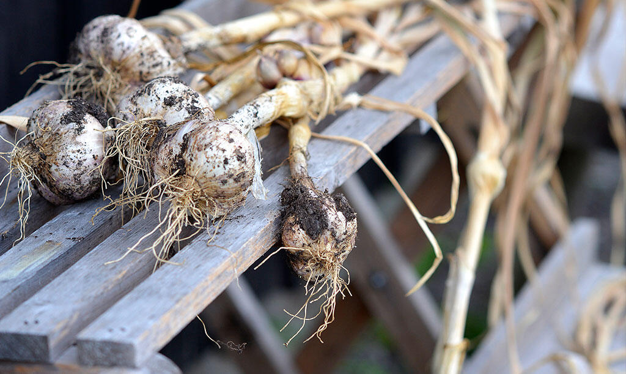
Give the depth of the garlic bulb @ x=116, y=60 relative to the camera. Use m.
0.595m.

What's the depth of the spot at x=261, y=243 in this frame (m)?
0.502m.

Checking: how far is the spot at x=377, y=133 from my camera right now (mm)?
629mm.

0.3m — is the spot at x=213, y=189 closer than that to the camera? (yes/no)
No.

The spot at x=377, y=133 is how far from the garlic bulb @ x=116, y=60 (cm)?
19.2cm.

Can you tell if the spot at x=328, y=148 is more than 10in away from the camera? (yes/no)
Yes.

